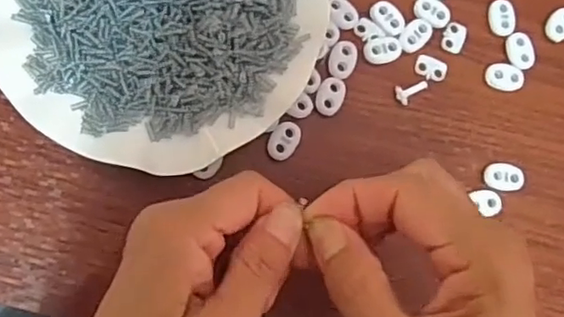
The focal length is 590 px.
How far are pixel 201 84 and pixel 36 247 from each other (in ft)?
0.411

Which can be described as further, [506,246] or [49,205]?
[49,205]

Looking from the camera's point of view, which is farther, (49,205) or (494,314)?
(49,205)

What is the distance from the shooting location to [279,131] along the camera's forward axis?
0.333 meters

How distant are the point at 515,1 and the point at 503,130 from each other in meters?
0.082

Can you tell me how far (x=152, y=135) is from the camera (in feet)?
1.004

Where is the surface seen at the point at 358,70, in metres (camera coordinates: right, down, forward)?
(0.044, -0.052, 0.349)

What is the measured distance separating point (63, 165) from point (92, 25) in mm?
78

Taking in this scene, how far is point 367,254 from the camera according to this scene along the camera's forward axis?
0.776 ft

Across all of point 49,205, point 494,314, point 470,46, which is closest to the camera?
point 494,314

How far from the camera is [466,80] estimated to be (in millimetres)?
362

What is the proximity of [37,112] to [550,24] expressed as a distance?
1.007 feet

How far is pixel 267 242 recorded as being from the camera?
23.5 centimetres

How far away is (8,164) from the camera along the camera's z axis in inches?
12.24

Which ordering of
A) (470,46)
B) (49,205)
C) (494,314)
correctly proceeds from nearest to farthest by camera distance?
(494,314) < (49,205) < (470,46)

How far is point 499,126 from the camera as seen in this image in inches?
14.37

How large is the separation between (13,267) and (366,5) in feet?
0.822

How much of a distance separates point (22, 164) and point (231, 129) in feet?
0.385

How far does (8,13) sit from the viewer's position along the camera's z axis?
297mm

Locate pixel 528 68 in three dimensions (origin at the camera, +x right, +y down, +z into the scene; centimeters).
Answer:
(14.7, -5.5, 36.6)

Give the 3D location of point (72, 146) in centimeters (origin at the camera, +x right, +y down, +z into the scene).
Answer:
(-10.8, -0.6, 29.2)

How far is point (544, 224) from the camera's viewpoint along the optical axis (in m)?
0.361

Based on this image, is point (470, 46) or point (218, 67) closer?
point (218, 67)
